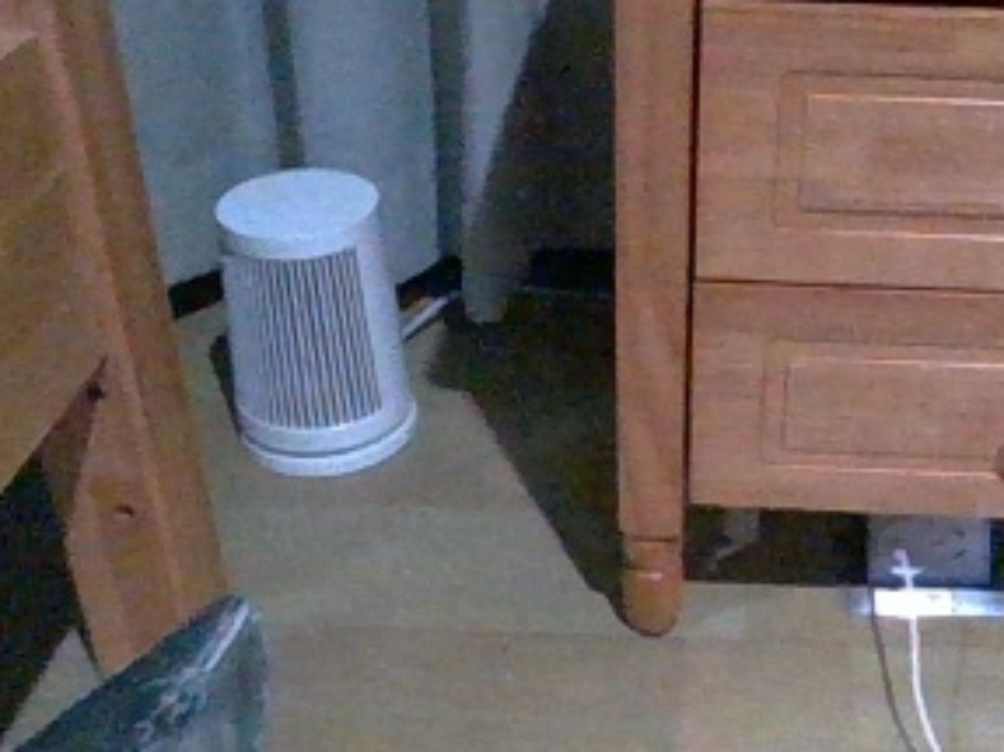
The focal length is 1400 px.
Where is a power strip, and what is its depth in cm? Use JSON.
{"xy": [921, 550], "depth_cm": 90.3}
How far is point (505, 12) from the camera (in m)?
0.99
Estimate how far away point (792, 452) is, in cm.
77.4
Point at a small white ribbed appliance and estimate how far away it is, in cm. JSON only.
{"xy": [320, 320], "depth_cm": 96.7}
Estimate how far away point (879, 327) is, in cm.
72.9
